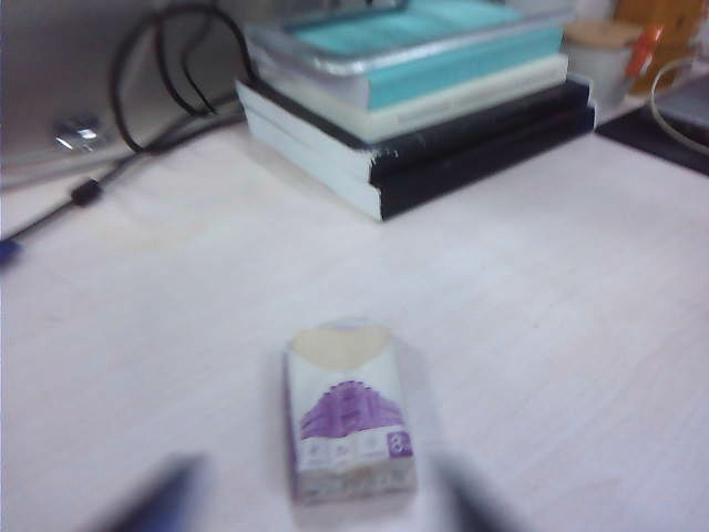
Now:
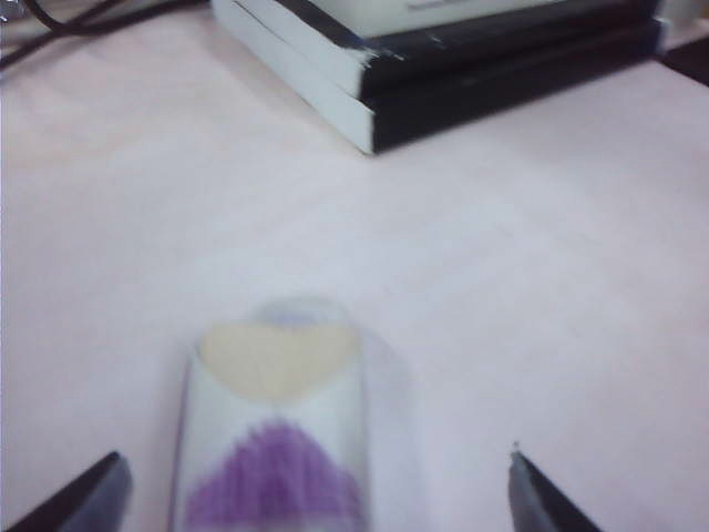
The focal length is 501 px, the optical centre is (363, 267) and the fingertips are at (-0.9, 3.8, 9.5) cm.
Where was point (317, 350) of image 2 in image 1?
[365, 339]
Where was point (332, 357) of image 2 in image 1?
[375, 342]
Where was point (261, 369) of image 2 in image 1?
[333, 352]
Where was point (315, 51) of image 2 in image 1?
[334, 153]
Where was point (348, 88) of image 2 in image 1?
[361, 177]
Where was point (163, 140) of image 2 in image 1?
[229, 223]
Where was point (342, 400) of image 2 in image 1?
[384, 364]
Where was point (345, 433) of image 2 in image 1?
[388, 381]
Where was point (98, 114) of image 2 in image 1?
[179, 210]
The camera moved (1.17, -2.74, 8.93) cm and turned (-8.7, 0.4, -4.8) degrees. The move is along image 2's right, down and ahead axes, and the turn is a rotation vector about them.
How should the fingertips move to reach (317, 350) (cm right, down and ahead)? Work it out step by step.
Same point in image 1: (365, 339)
Lens distortion: small
Without the rotation = (365, 339) rotated by (8.7, -0.4, 4.8) degrees = (359, 262)
Parallax in y = 262 − 350 = -88 px
Pixels from centre = 262 − 267 = -5 px
Depth = (focal length × move down − pixels from centre × move ahead) / parallax = (501 × (-2.74) − (-5) × 8.93) / (-88) = (-1372.74 − (-44.65)) / (-88) = -1328.09 / (-88) = 15.1 cm
Right of the camera = (x − centre x) × depth / focal length = (317 − 363) × 15.1 / 501 = -1.4 cm
Down from the camera = (y − centre y) × depth / focal length = (350 − 267) × 15.1 / 501 = 2.5 cm
From the fingertips = (right, down, depth) − fingertips = (-1.4, 2.5, 15.1) − (-0.9, 3.8, 9.5) = (-0.5, -1.3, 5.6) cm
Between the fingers? no
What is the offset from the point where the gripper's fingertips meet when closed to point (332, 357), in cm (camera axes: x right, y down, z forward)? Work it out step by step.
Same point in image 1: (375, 342)
Lens distortion: small
Without the rotation = (375, 342) rotated by (8.7, -0.4, 4.8) degrees = (368, 266)
Parallax in y = 266 − 357 = -91 px
Pixels from centre = 266 − 267 = -1 px
Depth = (focal length × move down − pixels from centre × move ahead) / parallax = (501 × (-2.74) − (-1) × 8.93) / (-91) = (-1372.74 − (-8.93)) / (-91) = -1363.81 / (-91) = 15.0 cm
Right of the camera = (x − centre x) × depth / focal length = (332 − 363) × 15.0 / 501 = -0.9 cm
Down from the camera = (y − centre y) × depth / focal length = (357 − 267) × 15.0 / 501 = 2.7 cm
From the fingertips = (right, down, depth) − fingertips = (-0.9, 2.7, 15.0) − (-0.9, 3.8, 9.5) = (0.0, -1.1, 5.5) cm
Between the fingers? no
